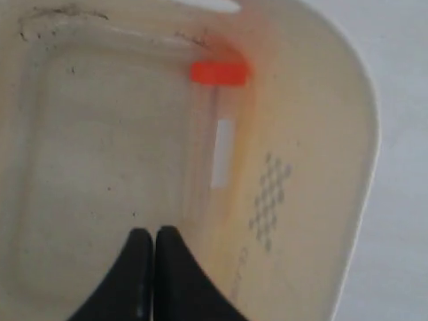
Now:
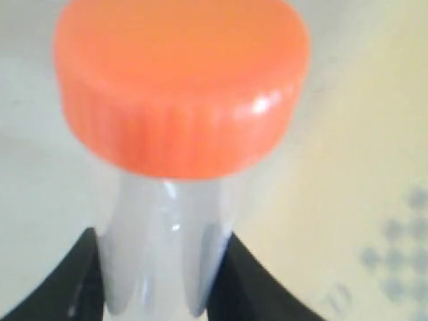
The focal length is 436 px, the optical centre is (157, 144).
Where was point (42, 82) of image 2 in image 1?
[71, 159]
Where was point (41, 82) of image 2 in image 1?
[70, 159]
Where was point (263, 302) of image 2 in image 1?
on the gripper
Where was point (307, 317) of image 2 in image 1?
on the gripper
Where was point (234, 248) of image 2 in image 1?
on the gripper
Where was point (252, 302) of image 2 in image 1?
on the gripper
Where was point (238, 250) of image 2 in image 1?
on the gripper
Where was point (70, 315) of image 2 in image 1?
on the gripper
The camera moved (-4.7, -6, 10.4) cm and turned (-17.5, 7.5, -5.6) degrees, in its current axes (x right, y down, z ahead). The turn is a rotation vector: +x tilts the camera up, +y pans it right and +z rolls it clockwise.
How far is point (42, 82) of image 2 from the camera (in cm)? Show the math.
In image 1: (71, 159)
Lens distortion: small
With the camera's turn undone = (71, 159) rotated by (17.5, -7.5, 5.6) degrees = (10, 9)
Parallax in y = 9 - 82 = -73 px
Pixels from centre = 9 - 144 = -135 px
Depth = (focal length * move down - pixels from centre * move ahead) / parallax = (436 * (-6) - (-135) * 10.4) / (-73) = (-2616 - (-1404)) / (-73) = -1212 / (-73) = 16.6 cm
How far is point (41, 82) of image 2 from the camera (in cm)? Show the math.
In image 1: (70, 159)
Lens distortion: small
With the camera's turn undone = (70, 159) rotated by (17.5, -7.5, 5.6) degrees = (9, 8)
Parallax in y = 8 - 82 = -74 px
Pixels from centre = 8 - 144 = -136 px
Depth = (focal length * move down - pixels from centre * move ahead) / parallax = (436 * (-6) - (-136) * 10.4) / (-74) = (-2616 - (-1414.4)) / (-74) = -1201.6 / (-74) = 16.2 cm
